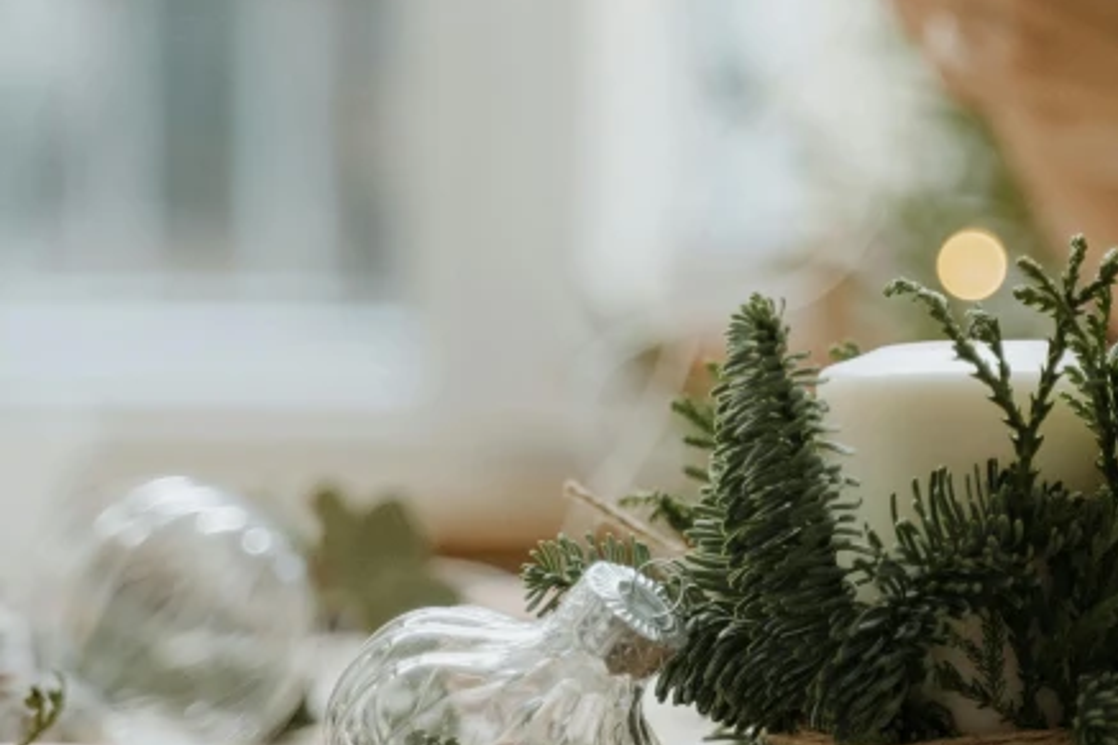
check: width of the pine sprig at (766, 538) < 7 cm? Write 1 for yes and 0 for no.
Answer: 1
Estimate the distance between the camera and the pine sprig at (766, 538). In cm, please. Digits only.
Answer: 84.5
